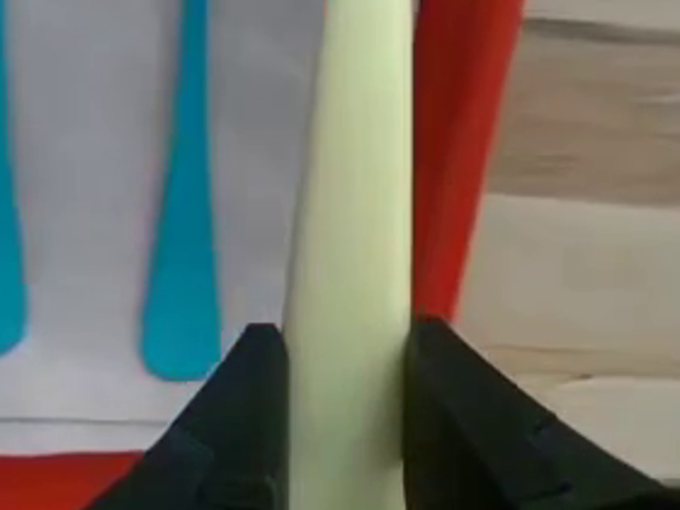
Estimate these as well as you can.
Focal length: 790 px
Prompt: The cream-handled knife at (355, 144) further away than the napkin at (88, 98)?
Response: no

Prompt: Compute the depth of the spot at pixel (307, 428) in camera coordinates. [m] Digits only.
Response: 0.095

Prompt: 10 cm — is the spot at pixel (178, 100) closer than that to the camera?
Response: no

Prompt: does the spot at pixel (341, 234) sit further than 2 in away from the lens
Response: yes

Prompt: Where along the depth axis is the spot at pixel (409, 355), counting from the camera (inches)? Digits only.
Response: 3.7

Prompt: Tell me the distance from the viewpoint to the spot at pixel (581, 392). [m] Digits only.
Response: 0.236

